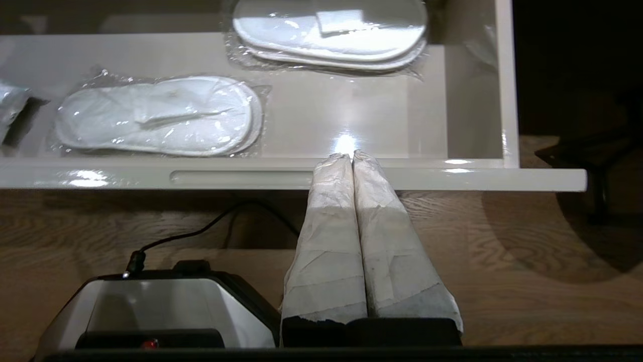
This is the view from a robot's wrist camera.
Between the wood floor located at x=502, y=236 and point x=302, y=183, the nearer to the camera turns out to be point x=302, y=183.
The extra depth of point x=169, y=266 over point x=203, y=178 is 22.5 inches.
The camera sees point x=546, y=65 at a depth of 34.4 inches.
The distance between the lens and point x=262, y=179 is 11.1 inches.
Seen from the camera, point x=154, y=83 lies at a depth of 17.1 inches.
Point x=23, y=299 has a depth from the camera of 33.7 inches.
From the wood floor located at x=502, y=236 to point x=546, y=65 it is 18.8 inches.
